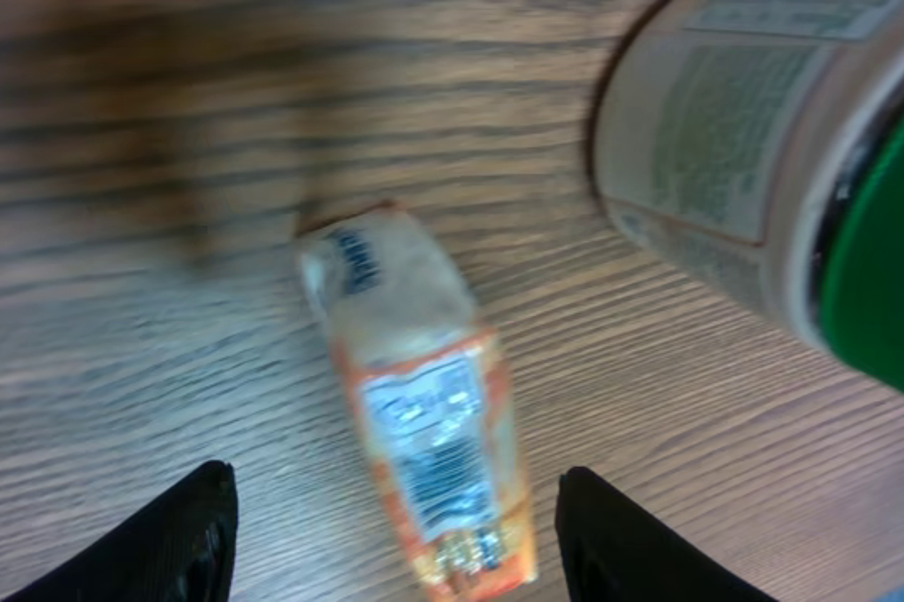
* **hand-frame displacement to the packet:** Right: 0.2 cm, up: 3.0 cm, forward: 0.2 cm.
